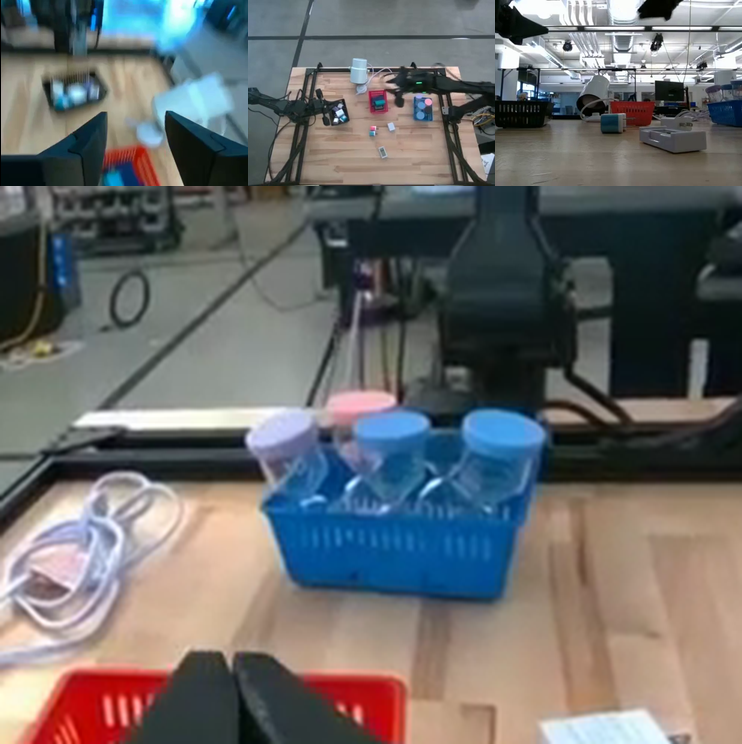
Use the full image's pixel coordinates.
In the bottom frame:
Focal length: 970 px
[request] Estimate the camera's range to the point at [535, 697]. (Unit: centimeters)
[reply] 49.7 centimeters from the camera.
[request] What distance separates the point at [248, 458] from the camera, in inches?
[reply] Somewhere near 30.1 inches.
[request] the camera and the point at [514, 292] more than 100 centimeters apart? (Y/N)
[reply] N.
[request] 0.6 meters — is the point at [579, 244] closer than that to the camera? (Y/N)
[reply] N.
